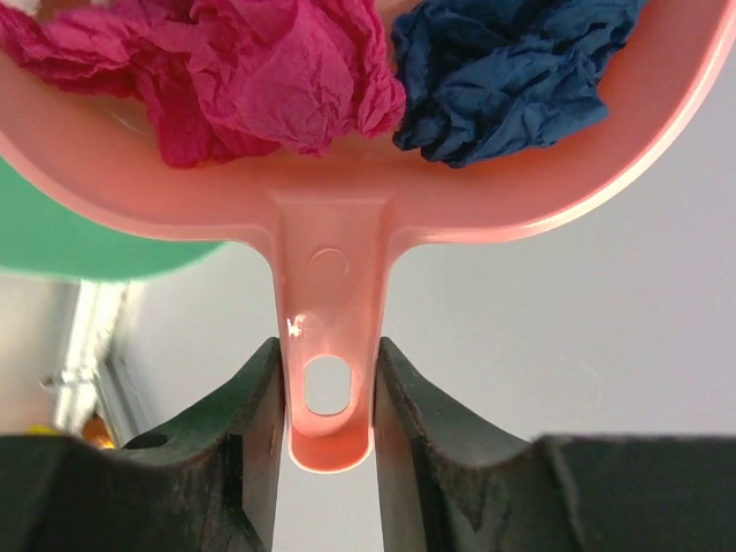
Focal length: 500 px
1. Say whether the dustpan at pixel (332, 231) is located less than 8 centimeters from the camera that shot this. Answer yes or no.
no
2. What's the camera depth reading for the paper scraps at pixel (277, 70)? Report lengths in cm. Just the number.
9.2
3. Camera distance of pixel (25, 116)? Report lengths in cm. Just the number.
9.1
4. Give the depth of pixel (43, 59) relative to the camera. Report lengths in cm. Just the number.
9.2
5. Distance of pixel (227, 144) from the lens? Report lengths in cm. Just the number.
10.8
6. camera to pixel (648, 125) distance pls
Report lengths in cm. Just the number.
9.7
